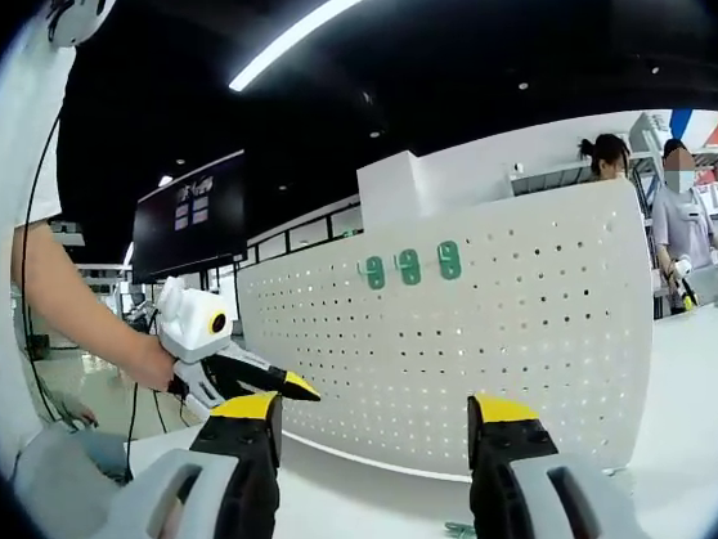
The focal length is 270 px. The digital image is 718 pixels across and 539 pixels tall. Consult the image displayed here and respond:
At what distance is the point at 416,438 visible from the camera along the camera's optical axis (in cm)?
32.7

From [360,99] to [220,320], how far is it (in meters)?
2.564

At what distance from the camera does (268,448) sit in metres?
0.072

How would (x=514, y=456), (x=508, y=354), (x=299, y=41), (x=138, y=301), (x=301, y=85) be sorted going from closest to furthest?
(x=514, y=456), (x=508, y=354), (x=299, y=41), (x=301, y=85), (x=138, y=301)

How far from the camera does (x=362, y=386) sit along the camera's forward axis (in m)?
0.380

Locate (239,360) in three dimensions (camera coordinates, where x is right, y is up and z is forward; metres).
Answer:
(-0.137, -0.104, 0.278)

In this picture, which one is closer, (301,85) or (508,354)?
(508,354)

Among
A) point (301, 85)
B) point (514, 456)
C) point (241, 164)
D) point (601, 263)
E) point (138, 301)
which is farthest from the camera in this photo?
point (138, 301)

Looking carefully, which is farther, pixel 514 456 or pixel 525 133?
pixel 525 133

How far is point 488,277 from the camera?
28.1 centimetres

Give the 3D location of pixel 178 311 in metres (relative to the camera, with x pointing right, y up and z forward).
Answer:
(-0.176, -0.041, 0.221)

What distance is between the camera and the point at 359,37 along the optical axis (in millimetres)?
1517

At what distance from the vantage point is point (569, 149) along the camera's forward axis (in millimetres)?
1954

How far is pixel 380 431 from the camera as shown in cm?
36.2

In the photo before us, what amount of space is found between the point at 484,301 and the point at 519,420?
228 mm

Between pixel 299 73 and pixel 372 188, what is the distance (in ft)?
5.302

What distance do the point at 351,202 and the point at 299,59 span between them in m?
2.410

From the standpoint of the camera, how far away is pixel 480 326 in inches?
11.23

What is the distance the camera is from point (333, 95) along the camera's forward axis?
2.123 metres

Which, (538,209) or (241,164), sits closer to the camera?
(538,209)

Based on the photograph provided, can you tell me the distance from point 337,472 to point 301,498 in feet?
0.276

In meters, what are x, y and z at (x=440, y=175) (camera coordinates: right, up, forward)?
(0.920, 1.068, 2.865)

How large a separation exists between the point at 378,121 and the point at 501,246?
2702mm
